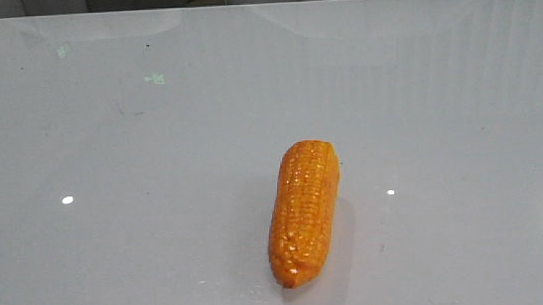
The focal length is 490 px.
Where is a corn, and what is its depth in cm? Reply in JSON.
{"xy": [308, 175], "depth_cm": 33.6}
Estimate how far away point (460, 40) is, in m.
0.623
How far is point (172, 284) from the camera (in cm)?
32.5
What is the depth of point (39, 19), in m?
0.832
